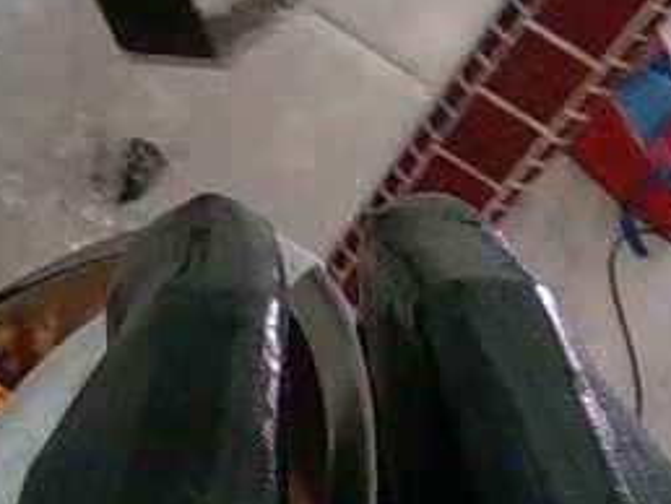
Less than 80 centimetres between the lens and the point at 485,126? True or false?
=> true
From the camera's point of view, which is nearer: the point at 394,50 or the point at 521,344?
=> the point at 521,344
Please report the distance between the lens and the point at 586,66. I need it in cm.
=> 55.3 centimetres
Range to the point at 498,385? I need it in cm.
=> 6.7 centimetres
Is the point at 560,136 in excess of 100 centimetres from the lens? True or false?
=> false
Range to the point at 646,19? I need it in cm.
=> 52.9 centimetres
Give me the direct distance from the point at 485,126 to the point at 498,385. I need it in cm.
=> 53.5 centimetres
